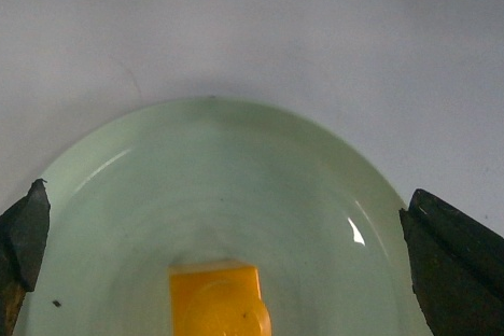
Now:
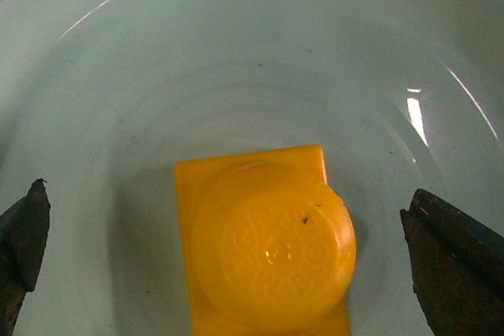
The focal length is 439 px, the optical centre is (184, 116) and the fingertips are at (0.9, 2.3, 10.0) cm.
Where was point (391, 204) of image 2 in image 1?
[305, 297]
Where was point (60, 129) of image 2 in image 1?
[84, 241]
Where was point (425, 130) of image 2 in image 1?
[330, 247]
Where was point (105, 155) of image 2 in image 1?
[114, 260]
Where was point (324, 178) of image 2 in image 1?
[257, 287]
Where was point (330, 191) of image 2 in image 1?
[258, 298]
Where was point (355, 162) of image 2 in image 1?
[282, 269]
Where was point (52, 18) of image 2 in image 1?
[84, 166]
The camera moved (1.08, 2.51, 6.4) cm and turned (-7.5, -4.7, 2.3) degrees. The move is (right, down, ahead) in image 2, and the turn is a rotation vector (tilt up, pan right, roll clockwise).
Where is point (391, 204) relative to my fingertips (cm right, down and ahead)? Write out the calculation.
In image 1: (305, 297)
Lens distortion: small
With the camera's turn undone = (305, 297) rotated by (7.5, 4.7, -2.3) degrees = (345, 231)
Shift in x = 345 − 391 = -46 px
Pixels from centre = 345 − 184 = 161 px
Depth = (focal length × move right − pixels from centre × move ahead) / shift = (439 × 1.08 − 161 × 6.4) / (-46) = (474.12 − 1030.4) / (-46) = -556.28 / (-46) = 12.1 cm
Right of the camera = (x − centre x) × depth / focal length = (391 − 184) × 12.1 / 439 = 5.7 cm
Down from the camera = (y − centre y) × depth / focal length = (204 − 116) × 12.1 / 439 = 2.4 cm
From the fingertips = (right, down, depth) − fingertips = (5.7, 2.4, 12.1) − (0.9, 2.3, 10.0) = (4.8, 0.1, 2.1) cm
Between the fingers? no
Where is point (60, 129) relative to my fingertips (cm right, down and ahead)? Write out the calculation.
In image 1: (84, 241)
Lens distortion: small
With the camera's turn undone = (84, 241) rotated by (7.5, 4.7, -2.3) degrees = (127, 182)
Shift in x = 127 − 60 = 67 px
Pixels from centre = 127 − 184 = -57 px
Depth = (focal length × move right − pixels from centre × move ahead) / shift = (439 × 1.08 − (-57) × 6.4) / 67 = (474.12 − (-364.8)) / 67 = 838.92 / 67 = 12.5 cm
Right of the camera = (x − centre x) × depth / focal length = (60 − 184) × 12.5 / 439 = -3.5 cm
Down from the camera = (y − centre y) × depth / focal length = (129 − 116) × 12.5 / 439 = 0.4 cm
From the fingertips = (right, down, depth) − fingertips = (-3.5, 0.4, 12.5) − (0.9, 2.3, 10.0) = (-4.4, -1.9, 2.5) cm
Between the fingers? no
